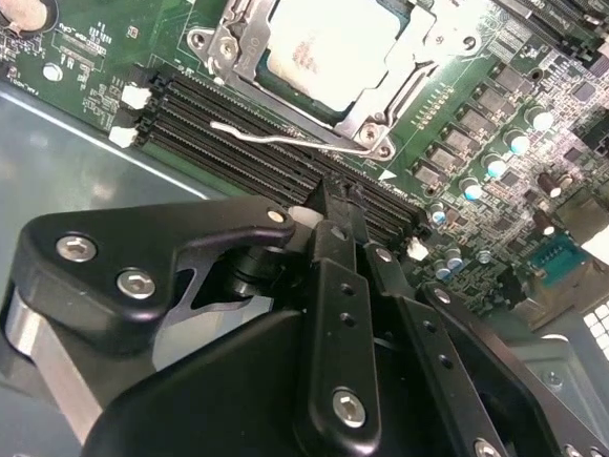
From the viewpoint of this photo, the surface at (x=195, y=391) is 6.2 centimeters away.
Looking at the surface at (x=156, y=237) and the surface at (x=252, y=102), the camera sits closer to the surface at (x=156, y=237).
Out of the surface at (x=137, y=254) and the surface at (x=279, y=266), closest to the camera is the surface at (x=137, y=254).
